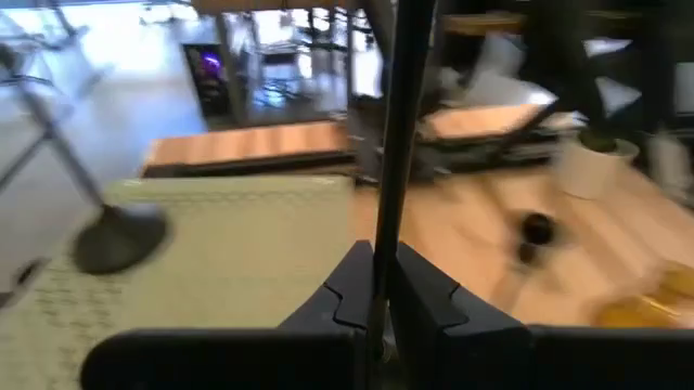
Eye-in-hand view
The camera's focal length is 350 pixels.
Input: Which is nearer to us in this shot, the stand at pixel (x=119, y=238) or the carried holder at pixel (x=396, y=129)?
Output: the carried holder
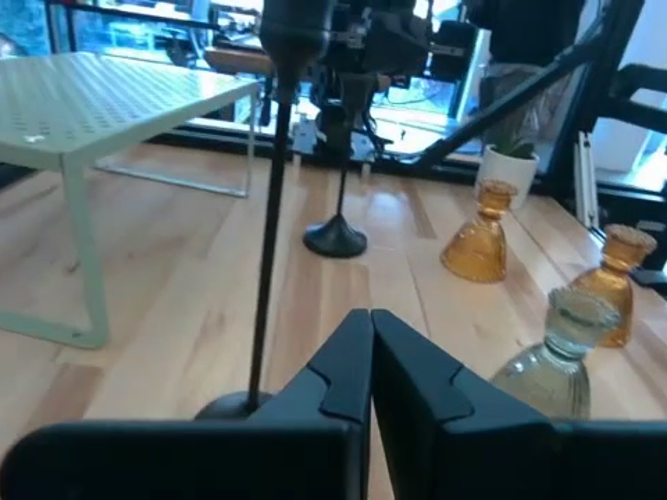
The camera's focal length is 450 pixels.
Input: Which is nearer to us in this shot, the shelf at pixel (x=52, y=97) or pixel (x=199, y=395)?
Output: pixel (x=199, y=395)
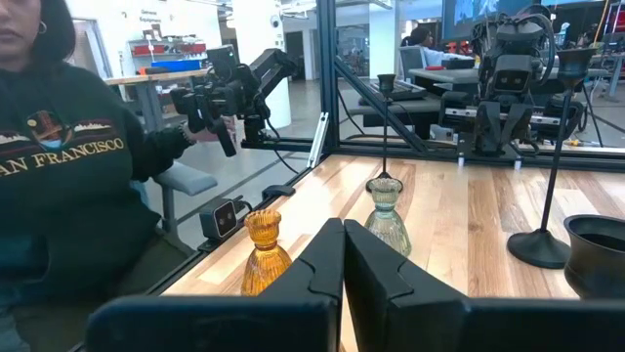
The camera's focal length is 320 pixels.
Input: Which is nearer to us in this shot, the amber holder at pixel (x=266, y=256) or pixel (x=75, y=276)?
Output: the amber holder at pixel (x=266, y=256)
